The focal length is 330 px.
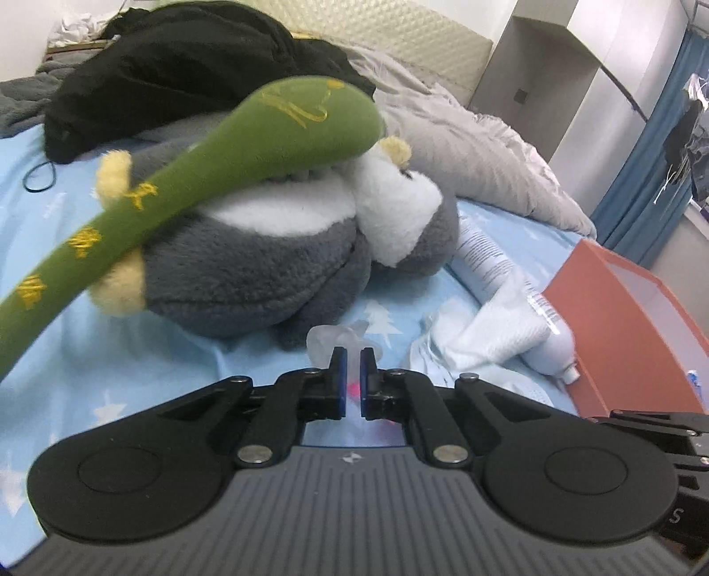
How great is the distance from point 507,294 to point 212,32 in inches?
17.65

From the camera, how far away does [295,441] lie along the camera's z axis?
0.212ft

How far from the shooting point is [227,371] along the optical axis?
0.173 meters

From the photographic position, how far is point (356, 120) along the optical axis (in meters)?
0.202

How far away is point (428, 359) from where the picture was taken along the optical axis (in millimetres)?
225

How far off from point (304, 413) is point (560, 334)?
0.279 m

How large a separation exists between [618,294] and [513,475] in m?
0.308

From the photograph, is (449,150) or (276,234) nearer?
(276,234)

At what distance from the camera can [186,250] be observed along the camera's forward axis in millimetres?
154

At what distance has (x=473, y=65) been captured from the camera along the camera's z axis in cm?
152.9

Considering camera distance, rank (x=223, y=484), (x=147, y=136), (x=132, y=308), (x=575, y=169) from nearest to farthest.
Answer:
(x=223, y=484) → (x=132, y=308) → (x=147, y=136) → (x=575, y=169)

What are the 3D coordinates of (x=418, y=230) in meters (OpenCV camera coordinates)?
(0.050, -0.037, 0.252)

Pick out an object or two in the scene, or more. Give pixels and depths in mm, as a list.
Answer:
- blue bed sheet [88, 355]: 153 mm
- white spray bottle [554, 341]: 271 mm
- long green plush stick [177, 177]: 147 mm
- grey duvet [465, 146]: 513 mm
- orange box [621, 328]: 241 mm
- white cloth [496, 332]: 235 mm

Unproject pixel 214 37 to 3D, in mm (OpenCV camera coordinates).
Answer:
(-169, -291, 297)

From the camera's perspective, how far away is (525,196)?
0.568 m

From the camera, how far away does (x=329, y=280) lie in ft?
0.719

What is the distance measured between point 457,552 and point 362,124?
0.225 meters

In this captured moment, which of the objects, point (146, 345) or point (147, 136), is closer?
point (146, 345)
